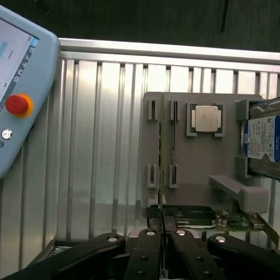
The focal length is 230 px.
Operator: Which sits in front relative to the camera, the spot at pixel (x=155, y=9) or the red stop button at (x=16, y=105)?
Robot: red stop button at (x=16, y=105)
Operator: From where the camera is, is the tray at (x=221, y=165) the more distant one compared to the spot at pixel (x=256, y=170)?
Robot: yes
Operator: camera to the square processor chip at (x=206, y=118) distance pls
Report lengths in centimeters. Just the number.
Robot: 37.7
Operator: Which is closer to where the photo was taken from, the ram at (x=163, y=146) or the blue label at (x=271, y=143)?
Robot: blue label
